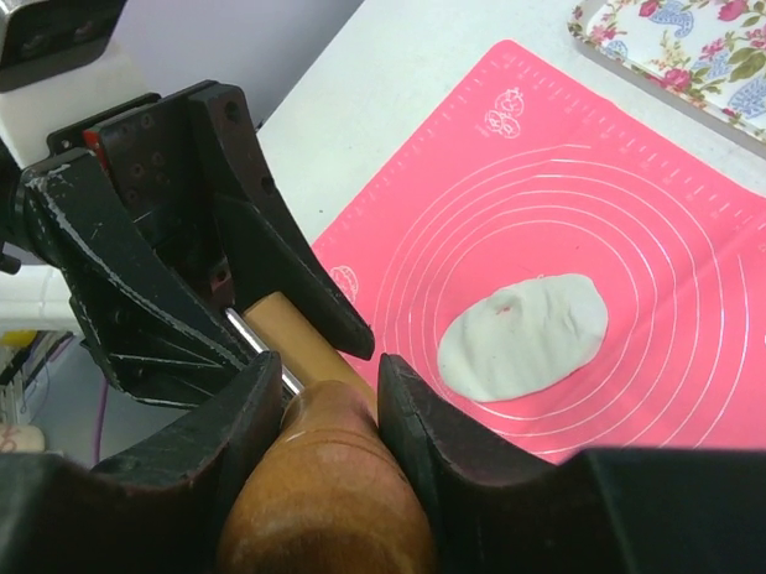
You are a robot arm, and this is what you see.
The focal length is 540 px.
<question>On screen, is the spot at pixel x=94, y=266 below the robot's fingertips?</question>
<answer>No.</answer>
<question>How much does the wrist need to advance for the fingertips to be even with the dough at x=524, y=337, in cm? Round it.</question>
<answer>14 centimetres more.</answer>
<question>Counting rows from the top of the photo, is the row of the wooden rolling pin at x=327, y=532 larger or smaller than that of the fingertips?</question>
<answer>The row number is larger for the wooden rolling pin at x=327, y=532.</answer>
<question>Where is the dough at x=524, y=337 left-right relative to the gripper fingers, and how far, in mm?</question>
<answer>My estimate is 134 millimetres to the right.</answer>
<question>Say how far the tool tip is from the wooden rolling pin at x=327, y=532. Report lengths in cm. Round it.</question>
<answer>Approximately 8 centimetres.</answer>
